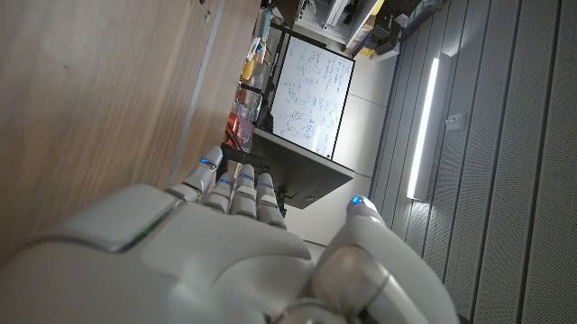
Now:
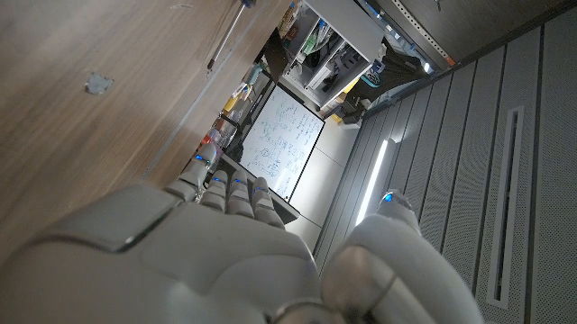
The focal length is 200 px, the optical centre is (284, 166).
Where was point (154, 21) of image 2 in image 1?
out of view
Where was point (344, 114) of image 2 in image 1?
[376, 44]
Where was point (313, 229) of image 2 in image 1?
[362, 180]
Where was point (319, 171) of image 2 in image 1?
[358, 118]
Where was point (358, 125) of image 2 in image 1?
[395, 51]
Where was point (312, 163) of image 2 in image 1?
[348, 112]
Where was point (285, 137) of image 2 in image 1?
[313, 92]
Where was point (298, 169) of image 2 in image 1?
[335, 123]
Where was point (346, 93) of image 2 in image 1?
[375, 15]
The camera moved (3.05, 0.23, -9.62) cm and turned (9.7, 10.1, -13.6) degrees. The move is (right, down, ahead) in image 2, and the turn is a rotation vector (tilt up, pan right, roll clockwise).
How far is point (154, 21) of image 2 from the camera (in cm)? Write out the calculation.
Match in image 1: out of view, so can't triangulate
Depth ≈ 16.8 cm
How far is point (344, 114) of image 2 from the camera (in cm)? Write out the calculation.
Match in image 1: (376, 44)
Lens distortion: small, but non-square pixels can throw off triangulation
Depth ≈ 264.8 cm
